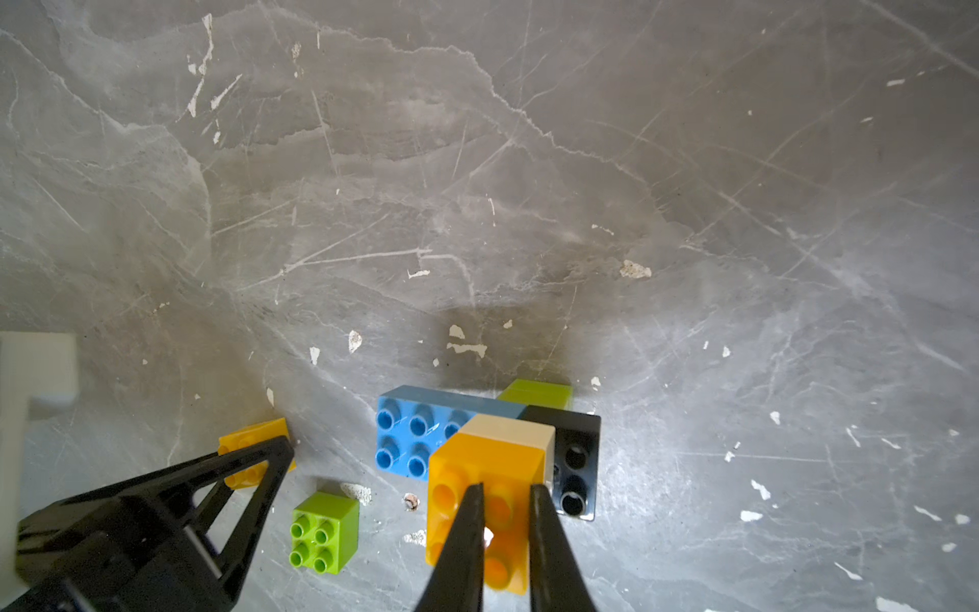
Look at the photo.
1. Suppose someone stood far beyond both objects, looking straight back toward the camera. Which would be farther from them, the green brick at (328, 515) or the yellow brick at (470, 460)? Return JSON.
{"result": "the yellow brick"}
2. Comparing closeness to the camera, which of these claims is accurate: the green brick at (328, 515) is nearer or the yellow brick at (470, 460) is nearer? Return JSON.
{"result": "the yellow brick is nearer"}
